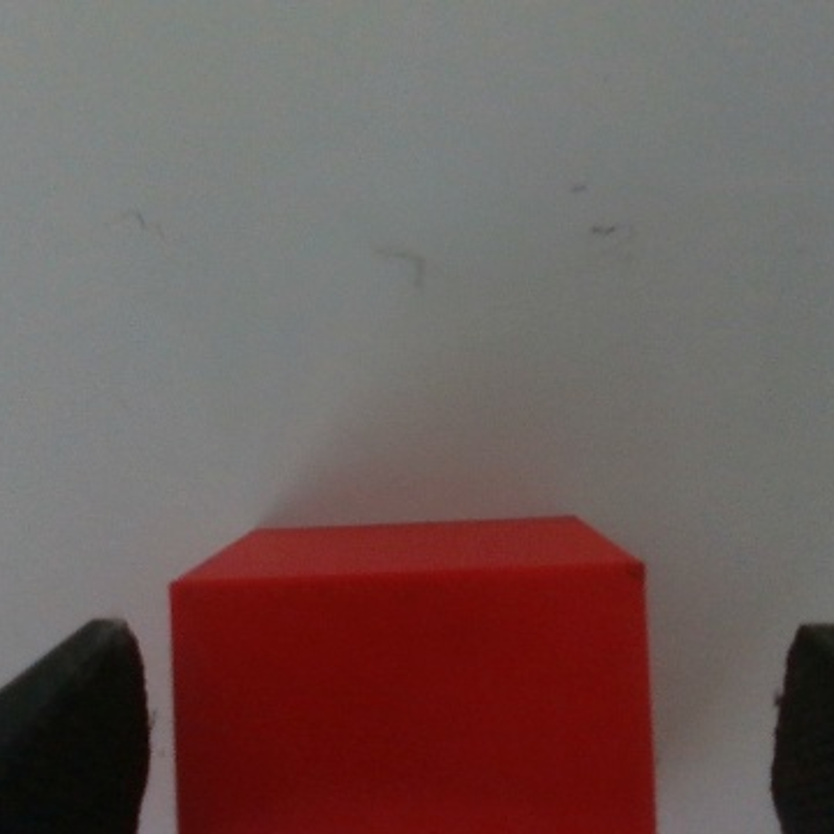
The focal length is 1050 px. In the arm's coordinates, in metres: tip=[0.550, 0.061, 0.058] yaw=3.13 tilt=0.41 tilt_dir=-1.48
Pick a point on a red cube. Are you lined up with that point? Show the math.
Red cube: at (413, 672)
Where the gripper would land: (467, 695)
Offset right in the picture ≈ -0.006 m
Offset up in the picture ≈ 0.003 m
Picture right, in the arm's axes = (cos(yaw), sin(yaw)) = (cos(3.13), sin(3.13)) = (-1.000, 0.012)
Picture up, in the arm's axes = (-sin(yaw), cos(yaw)) = (-0.012, -1.000)
Move = offset right × picture right + offset up × picture up = -0.006 × (-1.000, 0.012) + 0.003 × (-0.012, -1.000) = (0.006, -0.003) m
Goal = tip + move = (0.550, 0.061) + (0.006, -0.003) = (0.556, 0.058) m
Length of the move = √(0.006² + (-0.003)²) = 0.007 m
Lined up (within 0.02 m)? 0.007 < 0.02, so yes
